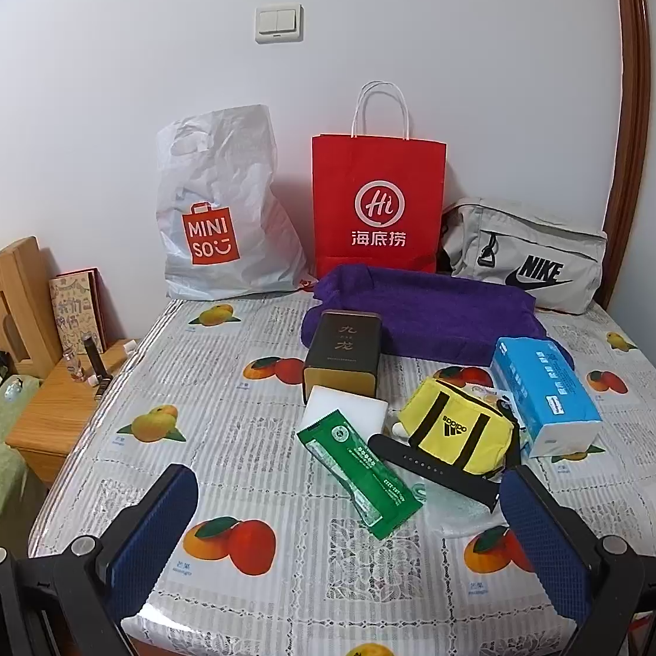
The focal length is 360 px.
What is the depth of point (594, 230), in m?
0.577
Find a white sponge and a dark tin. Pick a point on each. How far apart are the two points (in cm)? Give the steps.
White sponge: at (350, 406), depth ≈ 36.0 cm
Dark tin: at (344, 353), depth ≈ 39.2 cm
Difference across the image ≈ 5.4 cm
Depth difference = 39.2 - 36.0 = 3.2 cm
Distance = sqrt(difference across the image^2 + depth difference^2) = sqrt(5.4^2 + 3.2^2) = 6.3 cm
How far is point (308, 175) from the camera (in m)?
0.646
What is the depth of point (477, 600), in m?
0.236
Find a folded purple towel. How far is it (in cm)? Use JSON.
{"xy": [427, 315], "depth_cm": 58.1}
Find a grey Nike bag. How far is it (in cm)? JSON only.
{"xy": [527, 256], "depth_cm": 58.8}
